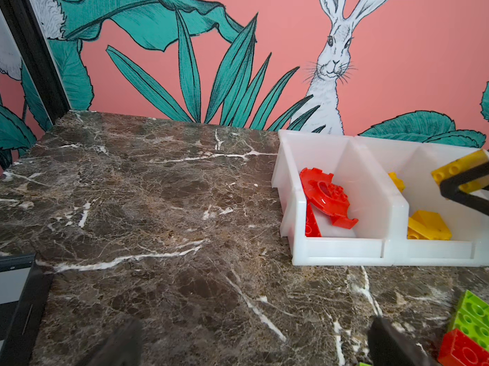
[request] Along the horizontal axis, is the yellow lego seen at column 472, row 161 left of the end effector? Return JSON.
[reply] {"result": false}
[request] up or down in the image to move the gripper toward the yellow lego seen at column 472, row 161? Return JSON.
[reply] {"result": "up"}
